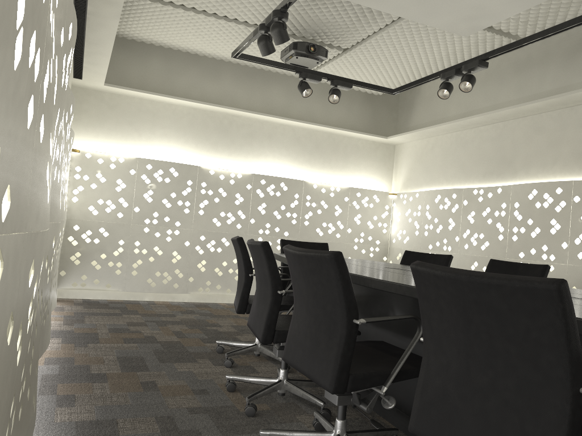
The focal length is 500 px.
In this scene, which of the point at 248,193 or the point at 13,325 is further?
the point at 248,193

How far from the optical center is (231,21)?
4145 mm

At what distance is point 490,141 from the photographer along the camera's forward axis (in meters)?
4.81

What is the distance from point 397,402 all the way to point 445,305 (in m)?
1.17

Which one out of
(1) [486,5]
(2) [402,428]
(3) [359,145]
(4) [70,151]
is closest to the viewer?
(2) [402,428]

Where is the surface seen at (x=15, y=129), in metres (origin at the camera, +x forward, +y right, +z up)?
(0.65, -0.36, 0.12)

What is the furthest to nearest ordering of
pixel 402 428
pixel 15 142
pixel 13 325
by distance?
pixel 402 428 → pixel 13 325 → pixel 15 142

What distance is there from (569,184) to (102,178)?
4.12 metres

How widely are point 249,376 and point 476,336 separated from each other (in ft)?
5.05

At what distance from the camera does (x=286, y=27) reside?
9.41 ft

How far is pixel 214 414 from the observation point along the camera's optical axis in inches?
84.5

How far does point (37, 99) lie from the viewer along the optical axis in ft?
2.64

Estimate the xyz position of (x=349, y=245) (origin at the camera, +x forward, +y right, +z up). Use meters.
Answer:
(5.85, 0.68, -0.32)

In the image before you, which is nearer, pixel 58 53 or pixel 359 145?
pixel 58 53

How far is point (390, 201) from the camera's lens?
6.06 m

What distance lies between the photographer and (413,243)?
561 centimetres

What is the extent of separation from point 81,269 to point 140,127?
150cm

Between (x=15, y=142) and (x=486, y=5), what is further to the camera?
(x=486, y=5)

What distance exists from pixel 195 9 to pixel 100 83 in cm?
124

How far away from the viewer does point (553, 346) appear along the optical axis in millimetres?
992

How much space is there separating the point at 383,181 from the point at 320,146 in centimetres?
95

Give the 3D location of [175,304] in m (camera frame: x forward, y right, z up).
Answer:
(5.04, -1.15, -0.86)

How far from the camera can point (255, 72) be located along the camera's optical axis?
217 inches
